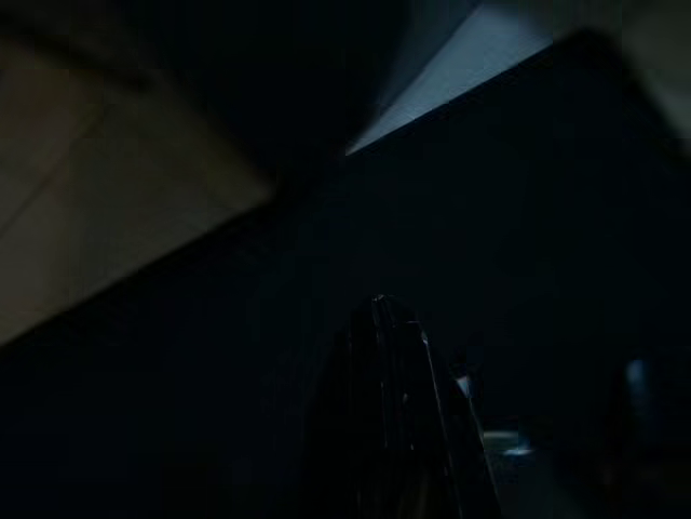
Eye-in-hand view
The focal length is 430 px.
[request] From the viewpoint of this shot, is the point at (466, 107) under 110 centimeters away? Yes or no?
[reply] Yes.
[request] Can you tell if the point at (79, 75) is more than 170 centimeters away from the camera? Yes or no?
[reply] No.
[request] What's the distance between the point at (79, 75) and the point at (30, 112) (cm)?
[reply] 11.9 centimeters.
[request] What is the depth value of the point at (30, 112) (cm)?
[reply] 81.4 centimeters.
